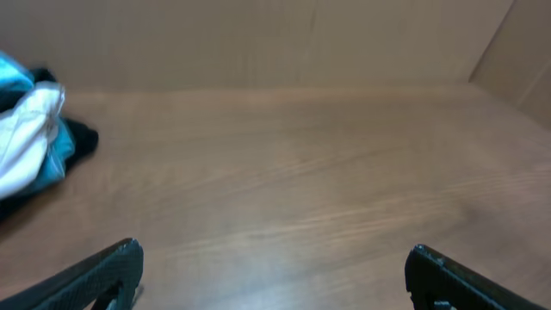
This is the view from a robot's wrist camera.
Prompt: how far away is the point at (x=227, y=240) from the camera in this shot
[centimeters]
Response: 36.3

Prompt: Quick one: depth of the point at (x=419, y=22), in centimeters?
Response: 72.9

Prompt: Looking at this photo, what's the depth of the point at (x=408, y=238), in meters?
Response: 0.419

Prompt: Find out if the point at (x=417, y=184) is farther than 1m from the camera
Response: No.

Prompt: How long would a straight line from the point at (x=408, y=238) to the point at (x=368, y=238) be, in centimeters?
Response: 6.8

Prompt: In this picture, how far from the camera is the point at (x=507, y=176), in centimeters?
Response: 57.9

